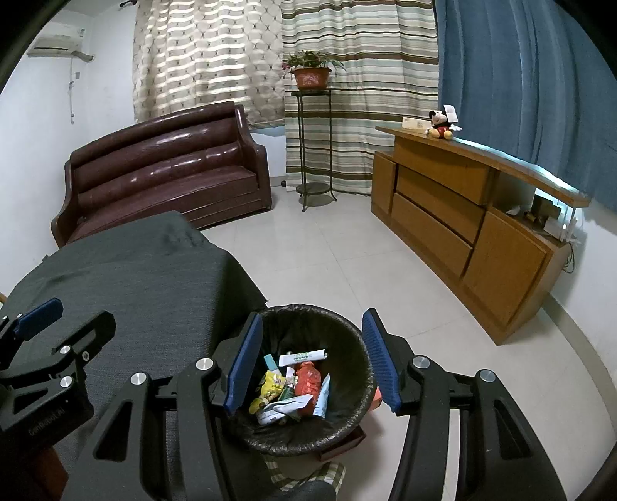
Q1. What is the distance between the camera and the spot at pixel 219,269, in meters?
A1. 0.306

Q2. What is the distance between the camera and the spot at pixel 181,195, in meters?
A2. 1.451

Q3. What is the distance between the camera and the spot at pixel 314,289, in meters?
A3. 1.132

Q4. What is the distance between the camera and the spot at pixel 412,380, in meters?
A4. 0.069

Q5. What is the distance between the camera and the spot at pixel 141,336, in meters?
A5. 0.207

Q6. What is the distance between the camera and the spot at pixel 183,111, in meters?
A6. 1.578

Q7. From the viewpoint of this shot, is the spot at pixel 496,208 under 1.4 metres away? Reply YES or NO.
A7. YES

